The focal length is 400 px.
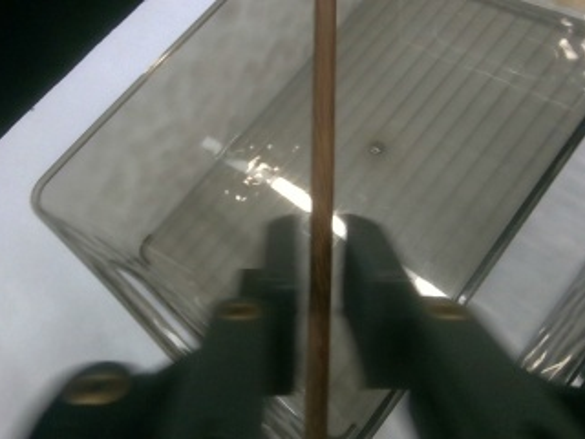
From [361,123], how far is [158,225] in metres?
0.130

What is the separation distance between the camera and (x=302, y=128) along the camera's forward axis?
9.17 inches

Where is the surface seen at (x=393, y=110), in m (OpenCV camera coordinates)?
(0.057, -0.061, 0.225)

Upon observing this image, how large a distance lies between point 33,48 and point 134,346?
0.255 m

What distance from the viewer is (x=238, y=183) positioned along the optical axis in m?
0.227

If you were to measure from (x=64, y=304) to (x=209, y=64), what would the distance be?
0.157 metres

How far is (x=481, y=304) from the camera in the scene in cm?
17.9

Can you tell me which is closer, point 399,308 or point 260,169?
point 399,308

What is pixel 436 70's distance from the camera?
0.752ft

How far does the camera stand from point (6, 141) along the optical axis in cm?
28.4

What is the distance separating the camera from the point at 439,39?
0.778 feet

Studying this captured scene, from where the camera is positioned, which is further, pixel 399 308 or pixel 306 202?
pixel 306 202

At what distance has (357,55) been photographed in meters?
0.245

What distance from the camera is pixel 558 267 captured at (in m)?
0.178

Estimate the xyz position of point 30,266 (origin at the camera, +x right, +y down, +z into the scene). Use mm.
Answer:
(-162, 29, 239)

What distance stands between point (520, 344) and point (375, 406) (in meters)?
0.067

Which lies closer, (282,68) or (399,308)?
(399,308)

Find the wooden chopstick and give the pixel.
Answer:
(320, 138)
